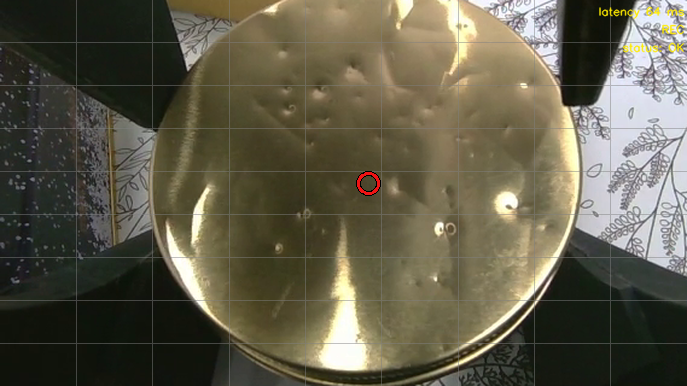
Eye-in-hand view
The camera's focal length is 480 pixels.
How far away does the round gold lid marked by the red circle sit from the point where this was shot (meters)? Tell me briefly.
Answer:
It's roughly 0.09 m from the lens.
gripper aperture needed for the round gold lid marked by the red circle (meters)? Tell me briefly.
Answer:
Looks like 0.08 m.
